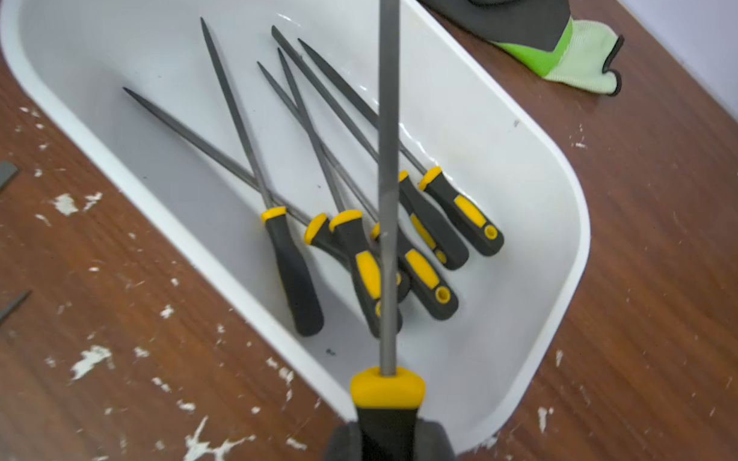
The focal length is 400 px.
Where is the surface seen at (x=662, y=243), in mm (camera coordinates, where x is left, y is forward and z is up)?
(-237, 329, -10)

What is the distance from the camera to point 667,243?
0.33m

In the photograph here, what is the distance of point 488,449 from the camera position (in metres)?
0.22

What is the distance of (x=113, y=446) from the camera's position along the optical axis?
170mm

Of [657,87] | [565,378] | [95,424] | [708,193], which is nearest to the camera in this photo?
[95,424]

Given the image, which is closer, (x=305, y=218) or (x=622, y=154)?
(x=305, y=218)

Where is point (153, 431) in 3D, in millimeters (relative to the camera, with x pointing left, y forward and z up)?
(92, 176, -80)

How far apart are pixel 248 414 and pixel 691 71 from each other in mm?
519

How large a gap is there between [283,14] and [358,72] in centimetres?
5.9

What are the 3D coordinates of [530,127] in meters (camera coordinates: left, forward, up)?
(-0.084, 0.210, 0.050)

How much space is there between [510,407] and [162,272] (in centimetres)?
16.7

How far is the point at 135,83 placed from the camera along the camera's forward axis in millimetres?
214

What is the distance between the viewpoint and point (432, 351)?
0.722 ft

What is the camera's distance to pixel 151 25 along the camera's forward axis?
0.677 ft

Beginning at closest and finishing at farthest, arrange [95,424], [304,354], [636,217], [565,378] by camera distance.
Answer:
[304,354] < [95,424] < [565,378] < [636,217]

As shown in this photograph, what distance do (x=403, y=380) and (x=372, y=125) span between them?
7.61 inches

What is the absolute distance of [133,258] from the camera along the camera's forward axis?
196mm

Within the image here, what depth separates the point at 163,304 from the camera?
0.635ft

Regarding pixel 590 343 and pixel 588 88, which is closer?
pixel 590 343

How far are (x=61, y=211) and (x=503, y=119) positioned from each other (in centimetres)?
22.5

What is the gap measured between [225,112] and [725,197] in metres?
0.45

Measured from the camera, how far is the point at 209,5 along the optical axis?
22.7 centimetres

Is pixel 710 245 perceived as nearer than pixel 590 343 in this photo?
No
